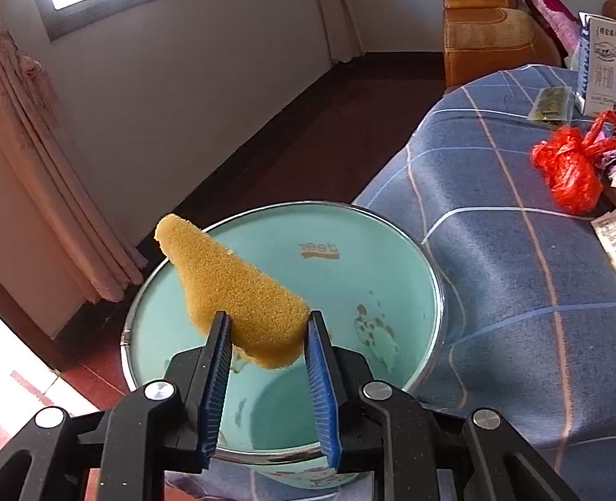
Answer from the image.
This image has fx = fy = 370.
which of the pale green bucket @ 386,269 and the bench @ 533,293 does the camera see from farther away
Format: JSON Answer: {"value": "pale green bucket"}
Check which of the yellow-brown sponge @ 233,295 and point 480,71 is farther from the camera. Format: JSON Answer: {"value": "point 480,71"}
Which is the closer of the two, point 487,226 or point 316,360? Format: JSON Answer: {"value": "point 316,360"}
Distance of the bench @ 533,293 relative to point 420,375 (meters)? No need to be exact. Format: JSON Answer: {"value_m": 0.08}
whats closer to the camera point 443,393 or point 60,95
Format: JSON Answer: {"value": "point 443,393"}
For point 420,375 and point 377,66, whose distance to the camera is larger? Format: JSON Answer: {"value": "point 377,66"}
